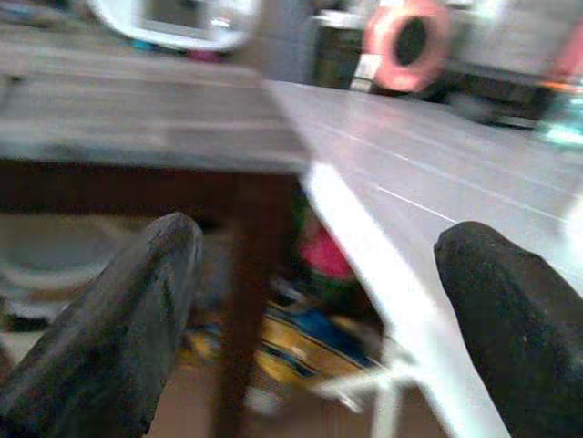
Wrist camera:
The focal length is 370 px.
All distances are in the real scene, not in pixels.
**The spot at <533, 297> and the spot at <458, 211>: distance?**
~27.8 cm

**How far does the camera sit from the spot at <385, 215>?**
~29.1 cm

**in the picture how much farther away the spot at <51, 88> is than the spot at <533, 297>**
~27.9 cm

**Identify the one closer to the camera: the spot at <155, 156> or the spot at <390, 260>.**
the spot at <390, 260>

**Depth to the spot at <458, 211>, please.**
~32.2 cm

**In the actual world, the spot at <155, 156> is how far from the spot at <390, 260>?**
~20.3 cm

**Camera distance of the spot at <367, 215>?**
~29.0 cm

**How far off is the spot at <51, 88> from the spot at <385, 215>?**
~33.1 cm

